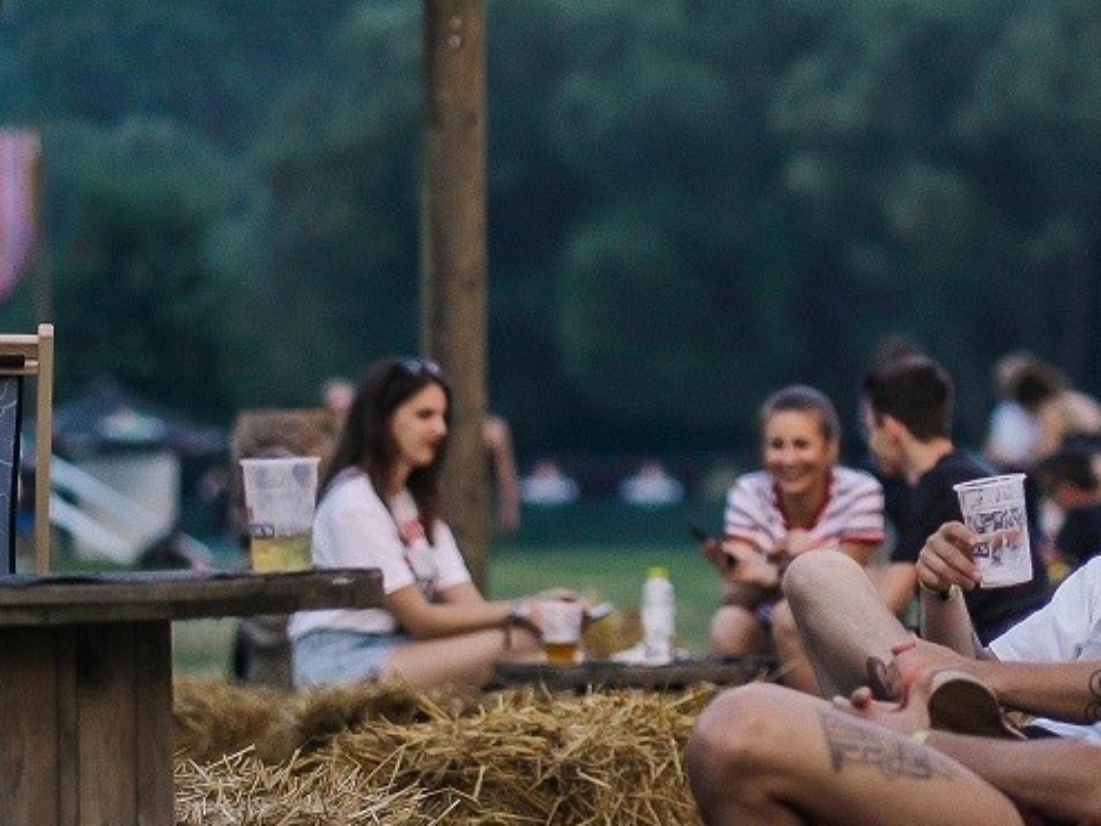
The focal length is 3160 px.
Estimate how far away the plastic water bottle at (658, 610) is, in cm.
841.4
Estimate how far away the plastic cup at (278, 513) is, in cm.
590.6
